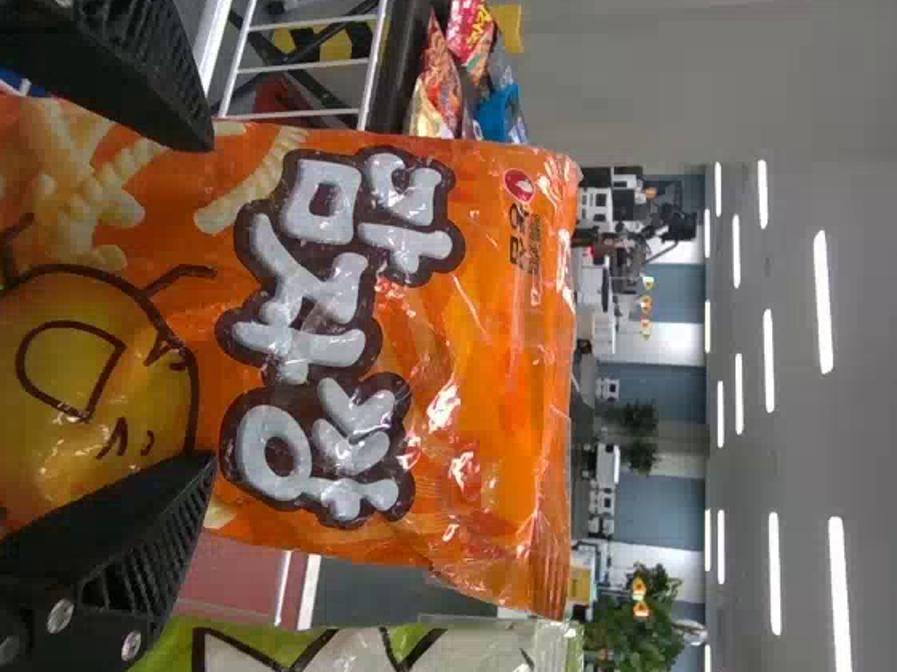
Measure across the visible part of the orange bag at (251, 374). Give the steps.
Actual size: about 12.9 cm
Endpoints: (232, 536), (281, 127)
Apparent size = sqrt((281 - 232)^2 + (536 - 127)^2) = 412 px
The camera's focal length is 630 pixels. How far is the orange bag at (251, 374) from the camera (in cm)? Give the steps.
Depth = focal length * actual size / apparent size = 630 * 12.9 / 412 = 19.7 cm
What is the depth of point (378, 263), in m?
0.195
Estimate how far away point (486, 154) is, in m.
0.228
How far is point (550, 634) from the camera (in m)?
0.203
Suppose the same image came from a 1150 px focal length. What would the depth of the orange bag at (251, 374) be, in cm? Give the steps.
Depth = focal length * actual size / apparent size = 1150 * 12.9 / 412 = 36.0 cm
